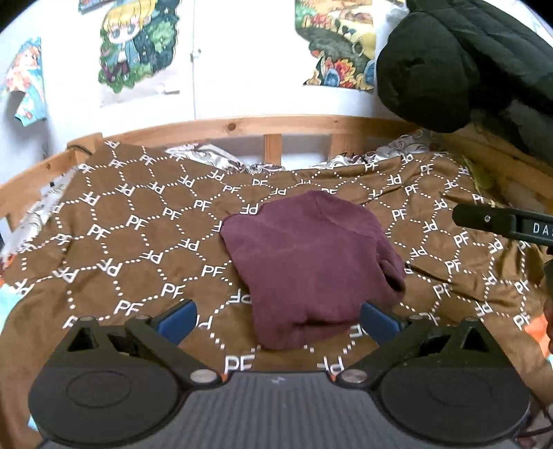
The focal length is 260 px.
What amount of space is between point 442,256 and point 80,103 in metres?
0.992

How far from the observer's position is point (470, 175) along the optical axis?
469 millimetres

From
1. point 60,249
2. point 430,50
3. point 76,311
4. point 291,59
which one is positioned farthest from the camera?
point 291,59

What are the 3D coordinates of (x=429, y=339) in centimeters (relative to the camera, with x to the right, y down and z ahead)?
(5.4, 3.7, 7.7)

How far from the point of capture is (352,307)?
262 millimetres

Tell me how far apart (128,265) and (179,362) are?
323 mm

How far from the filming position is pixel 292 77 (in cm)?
63.0

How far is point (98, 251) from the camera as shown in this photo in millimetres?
306

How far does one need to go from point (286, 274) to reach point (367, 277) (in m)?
0.092

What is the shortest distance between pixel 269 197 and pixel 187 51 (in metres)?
0.494

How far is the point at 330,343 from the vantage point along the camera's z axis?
0.278 m

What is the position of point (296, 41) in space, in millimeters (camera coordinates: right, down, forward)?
(46, -564, 574)

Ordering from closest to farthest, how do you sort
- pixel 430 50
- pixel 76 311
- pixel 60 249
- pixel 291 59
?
pixel 76 311, pixel 60 249, pixel 430 50, pixel 291 59

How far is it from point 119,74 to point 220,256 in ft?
2.040

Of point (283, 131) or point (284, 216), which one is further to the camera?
point (283, 131)

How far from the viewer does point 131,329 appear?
79mm

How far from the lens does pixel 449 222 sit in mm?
424

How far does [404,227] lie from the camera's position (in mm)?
456

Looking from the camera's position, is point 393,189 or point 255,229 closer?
point 255,229

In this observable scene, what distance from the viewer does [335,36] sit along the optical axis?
0.573 m

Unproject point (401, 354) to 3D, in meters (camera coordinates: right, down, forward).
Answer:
(0.038, 0.036, 0.068)

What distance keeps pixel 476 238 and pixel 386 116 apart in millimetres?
530

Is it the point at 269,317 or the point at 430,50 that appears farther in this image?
the point at 430,50
